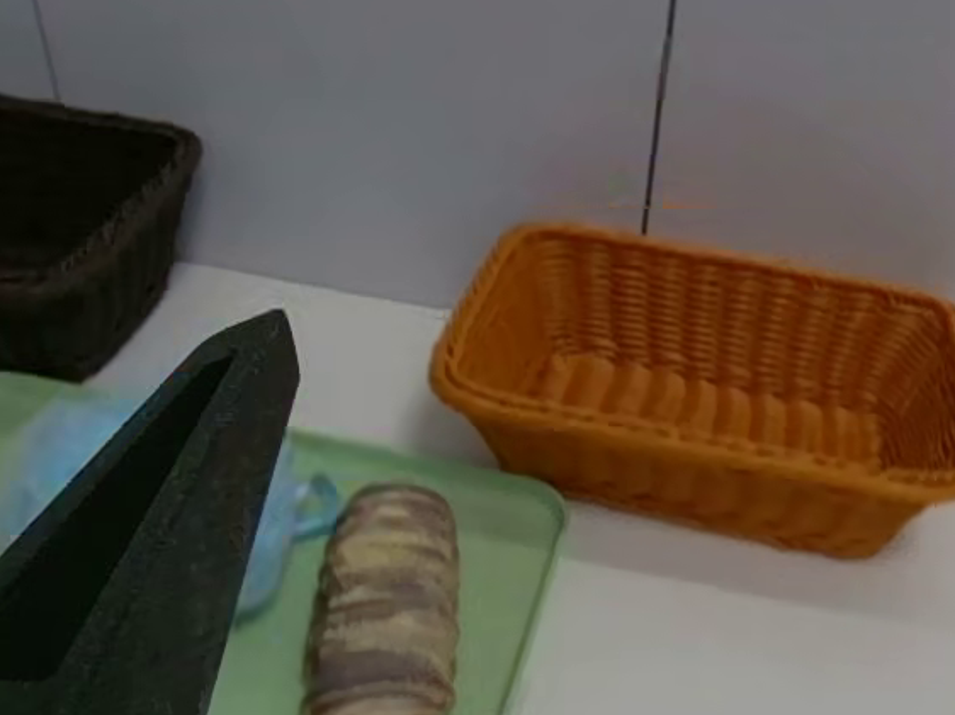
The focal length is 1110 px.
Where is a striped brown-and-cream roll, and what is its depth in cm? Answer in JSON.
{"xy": [384, 595], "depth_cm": 50.8}
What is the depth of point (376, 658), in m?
0.482
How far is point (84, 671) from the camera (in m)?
0.072
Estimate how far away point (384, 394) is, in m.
0.691
